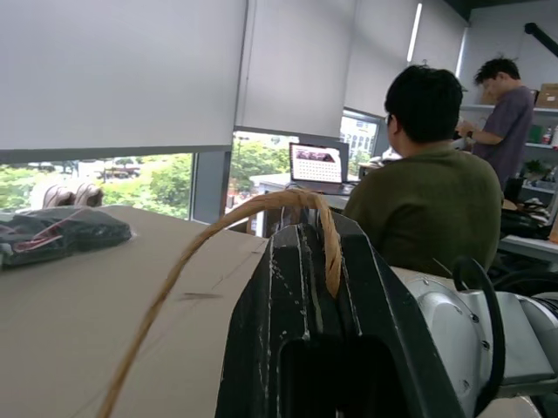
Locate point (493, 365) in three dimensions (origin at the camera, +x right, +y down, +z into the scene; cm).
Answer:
(11.0, 7.9, 17.6)

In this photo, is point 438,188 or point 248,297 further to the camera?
point 438,188

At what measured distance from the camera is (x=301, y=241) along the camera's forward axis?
0.247 ft

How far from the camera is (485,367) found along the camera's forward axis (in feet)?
0.594

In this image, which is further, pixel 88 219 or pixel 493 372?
pixel 88 219

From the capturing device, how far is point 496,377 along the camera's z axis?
0.561ft

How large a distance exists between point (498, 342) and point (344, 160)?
5.427 feet

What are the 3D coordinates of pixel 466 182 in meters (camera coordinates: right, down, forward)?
(0.459, -0.069, 0.840)

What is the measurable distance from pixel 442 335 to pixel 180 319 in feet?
0.956

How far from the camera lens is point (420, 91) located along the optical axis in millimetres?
857

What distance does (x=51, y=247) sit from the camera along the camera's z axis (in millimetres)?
481

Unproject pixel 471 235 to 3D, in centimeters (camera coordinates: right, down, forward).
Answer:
(47.3, 6.1, 84.3)

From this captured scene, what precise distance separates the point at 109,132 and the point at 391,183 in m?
0.776

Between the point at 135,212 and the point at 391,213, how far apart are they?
0.595 m

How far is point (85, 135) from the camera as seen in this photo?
35.71 inches

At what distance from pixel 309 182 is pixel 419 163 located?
80.6cm

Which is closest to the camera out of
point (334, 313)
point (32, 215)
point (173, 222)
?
point (334, 313)

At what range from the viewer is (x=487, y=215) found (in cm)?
85.0

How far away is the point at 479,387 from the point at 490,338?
2.9 centimetres

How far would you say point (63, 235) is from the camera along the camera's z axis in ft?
1.639

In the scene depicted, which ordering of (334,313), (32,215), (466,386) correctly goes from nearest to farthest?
(334,313) < (466,386) < (32,215)

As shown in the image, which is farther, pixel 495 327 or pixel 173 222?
pixel 173 222

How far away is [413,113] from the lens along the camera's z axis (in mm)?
868
